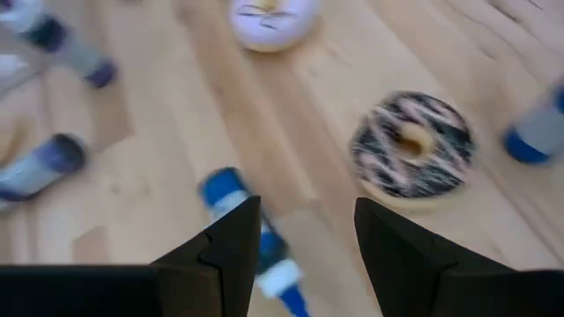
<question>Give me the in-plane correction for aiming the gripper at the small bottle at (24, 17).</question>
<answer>Left by 23.0 centimetres / up by 8.5 centimetres</answer>
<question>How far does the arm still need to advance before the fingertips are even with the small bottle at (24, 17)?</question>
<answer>17.3 centimetres</answer>
